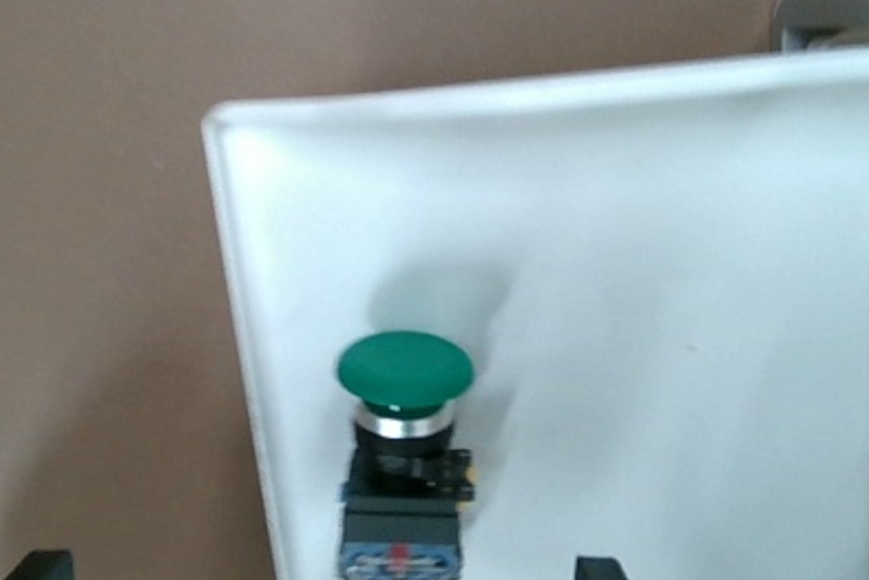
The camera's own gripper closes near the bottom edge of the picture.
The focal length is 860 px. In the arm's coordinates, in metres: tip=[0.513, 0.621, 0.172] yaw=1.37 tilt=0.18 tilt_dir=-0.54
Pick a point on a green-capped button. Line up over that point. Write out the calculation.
Green-capped button: at (405, 373)
Where the gripper would land: (361, 413)
Error right in the picture ≈ 0.011 m
Error up in the picture ≈ 0.009 m
Picture right, in the arm's axes = (cos(yaw), sin(yaw)) = (cos(1.37), sin(1.37)) = (0.199, 0.980)
Picture up, in the arm's axes = (-sin(yaw), cos(yaw)) = (-0.980, 0.199)
Move = error right × picture right + error up × picture up = 0.011 × (0.199, 0.980) + 0.009 × (-0.980, 0.199) = (-0.007, 0.013) m
Goal = tip + move = (0.513, 0.621) + (-0.007, 0.013) = (0.506, 0.634) m
Distance to move = √((-0.007)² + 0.013²) = 0.015 m
Lined up before moving (within 0.02 m)? 0.015 < 0.02, so yes
